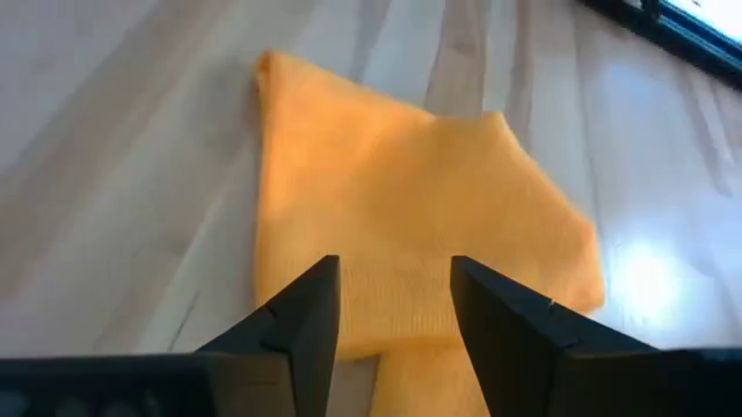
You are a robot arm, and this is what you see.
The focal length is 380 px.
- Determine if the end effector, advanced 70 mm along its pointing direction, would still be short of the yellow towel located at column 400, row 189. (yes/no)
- yes
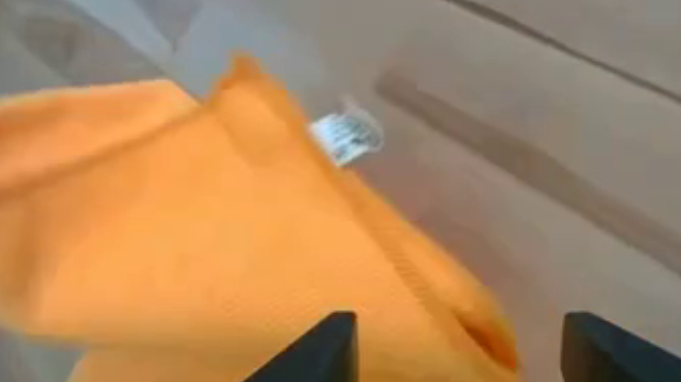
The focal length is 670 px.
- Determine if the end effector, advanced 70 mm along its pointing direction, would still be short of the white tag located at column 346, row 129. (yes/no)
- yes
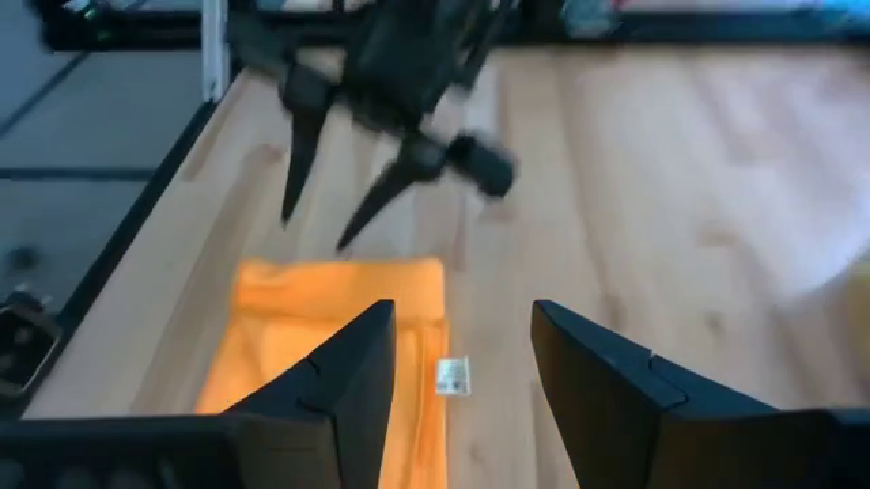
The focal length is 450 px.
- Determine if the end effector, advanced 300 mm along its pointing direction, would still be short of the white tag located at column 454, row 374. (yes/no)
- no
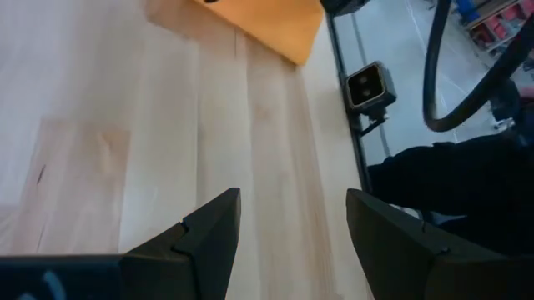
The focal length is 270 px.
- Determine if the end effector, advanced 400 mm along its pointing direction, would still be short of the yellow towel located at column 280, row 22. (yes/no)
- no
